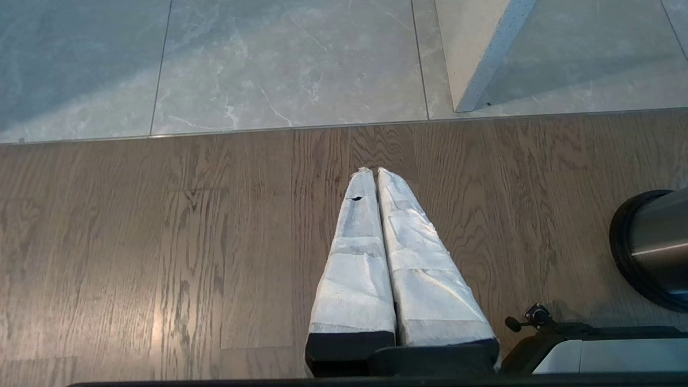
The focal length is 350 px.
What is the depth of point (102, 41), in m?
0.858
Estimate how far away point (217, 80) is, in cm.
81.2
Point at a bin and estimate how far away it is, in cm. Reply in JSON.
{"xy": [653, 237], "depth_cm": 60.3}
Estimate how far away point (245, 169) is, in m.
0.738
